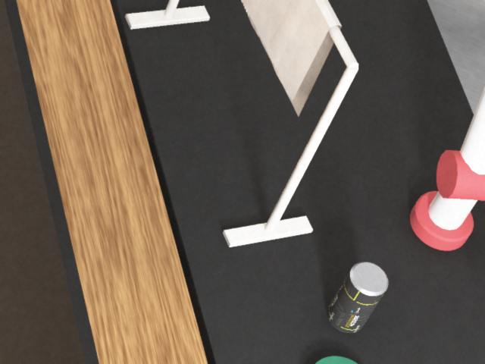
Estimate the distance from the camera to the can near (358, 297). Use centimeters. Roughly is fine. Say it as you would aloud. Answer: Two hundred sixty-eight centimetres
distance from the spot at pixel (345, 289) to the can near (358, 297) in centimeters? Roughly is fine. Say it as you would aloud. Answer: Three centimetres
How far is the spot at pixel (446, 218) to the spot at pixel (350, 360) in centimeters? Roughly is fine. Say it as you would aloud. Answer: Thirty-five centimetres
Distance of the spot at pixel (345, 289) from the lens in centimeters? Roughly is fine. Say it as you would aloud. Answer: Two hundred seventy centimetres
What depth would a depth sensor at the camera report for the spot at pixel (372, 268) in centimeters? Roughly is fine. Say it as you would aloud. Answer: Two hundred seventy centimetres
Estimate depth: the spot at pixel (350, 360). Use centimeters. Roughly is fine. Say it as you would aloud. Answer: Two hundred seventy centimetres
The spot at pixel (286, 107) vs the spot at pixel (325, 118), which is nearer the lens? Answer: The spot at pixel (325, 118)
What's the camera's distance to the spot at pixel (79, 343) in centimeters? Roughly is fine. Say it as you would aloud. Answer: Two hundred thirty-seven centimetres
